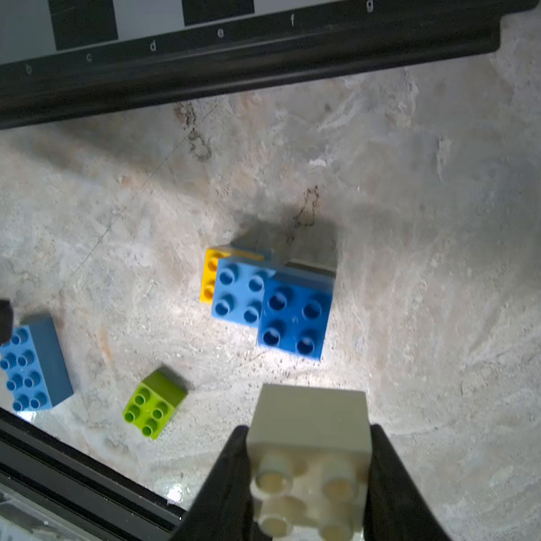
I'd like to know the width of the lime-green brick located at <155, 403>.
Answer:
3.3 centimeters.
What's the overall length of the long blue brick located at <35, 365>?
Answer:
6.4 centimeters.
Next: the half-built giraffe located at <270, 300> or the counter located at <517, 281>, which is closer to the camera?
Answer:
The half-built giraffe.
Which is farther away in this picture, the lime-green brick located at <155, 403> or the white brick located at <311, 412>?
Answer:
The lime-green brick.
